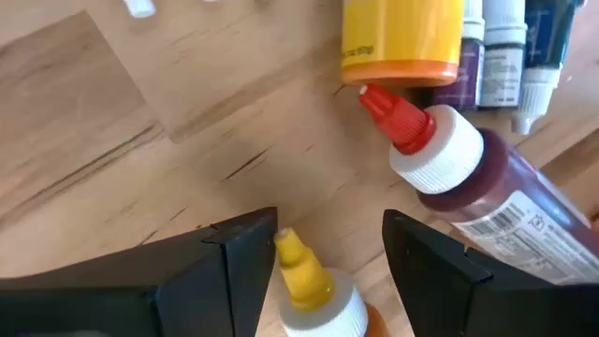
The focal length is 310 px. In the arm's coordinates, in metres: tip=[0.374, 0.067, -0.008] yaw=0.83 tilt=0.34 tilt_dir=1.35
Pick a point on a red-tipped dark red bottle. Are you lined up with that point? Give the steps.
Red-tipped dark red bottle: pixel (468, 168)
Going straight down, the gripper lands at: (330, 215)
Error right in the image: about 0.028 m
Error up in the image: about 0.023 m
Image right, in the arm's axes = (cos(yaw), sin(yaw)) = (cos(0.83), sin(0.83)) = (0.675, 0.738)
Image up, in the arm's axes = (-sin(yaw), cos(yaw)) = (-0.738, 0.675)
Move = error right * image right + error up * image up = 0.028 * (0.675, 0.738) + 0.023 * (-0.738, 0.675) = (0.002, 0.036) m
Goal = tip + move = (0.374, 0.067) + (0.002, 0.036) = (0.376, 0.103) m
Distance to move = sqrt(0.002^2 + 0.036^2) = 0.036 m
Lined up (within 0.02 m)? 0.036 >= 0.02, so no
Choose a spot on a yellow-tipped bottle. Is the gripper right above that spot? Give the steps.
Yellow-tipped bottle: pixel (307, 284)
Going straight down, the gripper lands at: (330, 215)
Error right in the image: about -0.014 m
Error up in the image: about -0.016 m
Image right, in the arm's axes = (cos(yaw), sin(yaw)) = (cos(0.83), sin(0.83)) = (0.675, 0.738)
Image up, in the arm's axes = (-sin(yaw), cos(yaw)) = (-0.738, 0.675)
Move = error right * image right + error up * image up = -0.014 * (0.675, 0.738) + (-0.016) * (-0.738, 0.675) = (0.002, -0.021) m
Goal = tip + move = (0.374, 0.067) + (0.002, -0.021) = (0.376, 0.046) m
Distance to move = sqrt(0.002^2 + (-0.021)^2) = 0.021 m
Lined up (within 0.02 m)? 0.021 >= 0.02, so no
